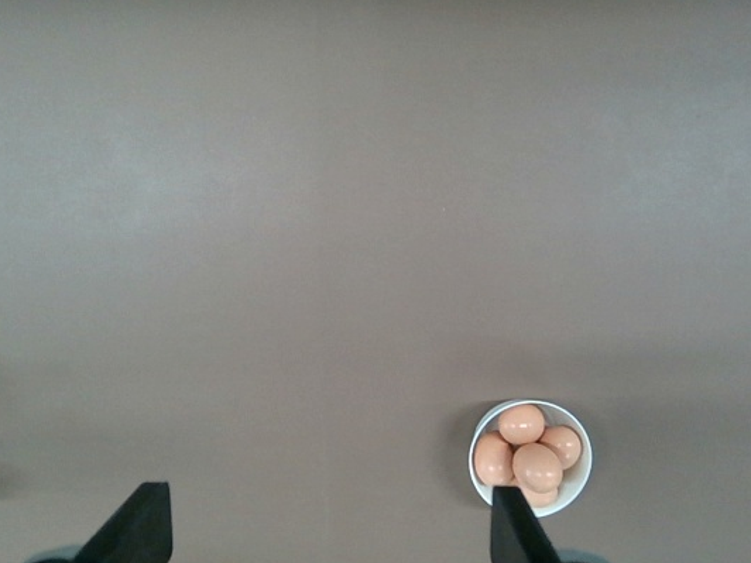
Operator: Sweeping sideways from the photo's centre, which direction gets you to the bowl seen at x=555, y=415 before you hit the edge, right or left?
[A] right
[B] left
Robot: [A]
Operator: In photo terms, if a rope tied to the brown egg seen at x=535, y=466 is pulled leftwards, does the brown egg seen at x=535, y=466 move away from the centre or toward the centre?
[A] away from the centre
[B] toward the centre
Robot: [B]
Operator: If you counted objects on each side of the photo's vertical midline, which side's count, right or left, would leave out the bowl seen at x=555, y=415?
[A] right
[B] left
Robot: [B]
